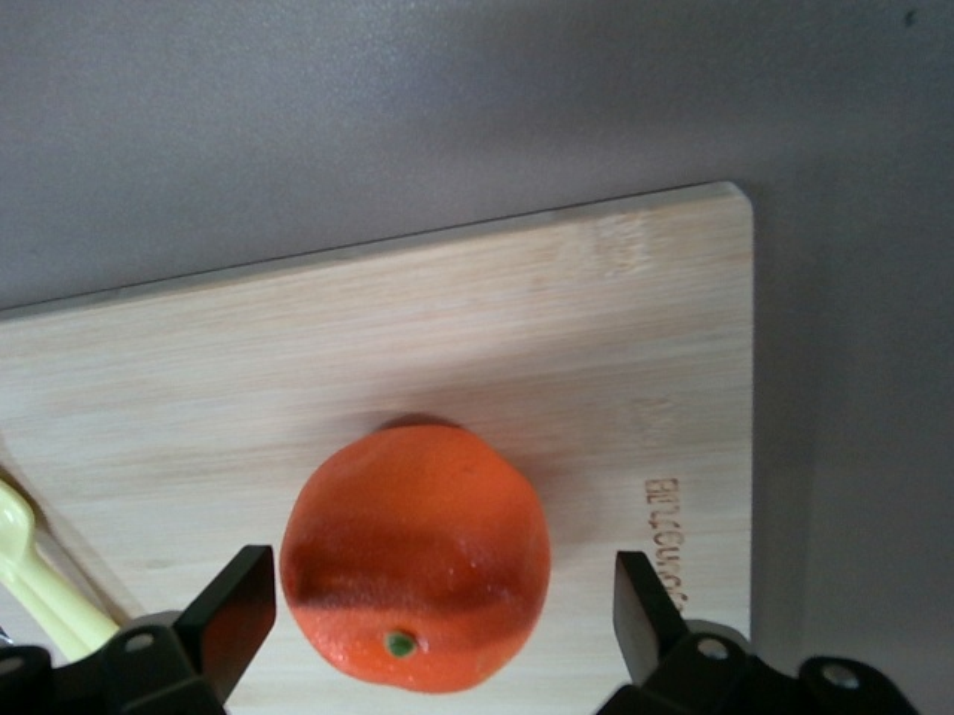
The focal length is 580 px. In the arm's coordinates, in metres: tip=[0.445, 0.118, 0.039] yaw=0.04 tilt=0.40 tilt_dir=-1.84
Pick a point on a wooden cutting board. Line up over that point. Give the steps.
Wooden cutting board: pixel (596, 343)
Spot straight below the gripper: (445, 582)
Error right in the picture ≈ 0.039 m
Error up in the picture ≈ 0.061 m
Picture right, in the arm's axes = (cos(yaw), sin(yaw)) = (cos(0.04), sin(0.04)) = (0.999, 0.040)
Picture up, in the arm's axes = (-sin(yaw), cos(yaw)) = (-0.040, 0.999)
Move = error right × picture right + error up × picture up = 0.039 × (0.999, 0.040) + 0.061 × (-0.040, 0.999) = (0.037, 0.062) m
New position = tip + move = (0.445, 0.118) + (0.037, 0.062) = (0.482, 0.180) m
Distance to move = √(0.037² + 0.062²) = 0.072 m
Lined up to begin with (within 0.02 m)? 0.072 ≥ 0.02, so no
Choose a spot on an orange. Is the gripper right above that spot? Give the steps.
Orange: pixel (416, 559)
Spot straight below the gripper: (445, 582)
Error right in the picture ≈ -0.002 m
Error up in the picture ≈ 0.028 m
Picture right, in the arm's axes = (cos(yaw), sin(yaw)) = (cos(0.04), sin(0.04)) = (0.999, 0.040)
Picture up, in the arm's axes = (-sin(yaw), cos(yaw)) = (-0.040, 0.999)
Move = error right × picture right + error up × picture up = -0.002 × (0.999, 0.040) + 0.028 × (-0.040, 0.999) = (-0.003, 0.028) m
New position = tip + move = (0.445, 0.118) + (-0.003, 0.028) = (0.442, 0.146) m
Distance to move = √((-0.003)² + 0.028²) = 0.028 m
Lined up (within 0.02 m)? 0.028 ≥ 0.02, so no
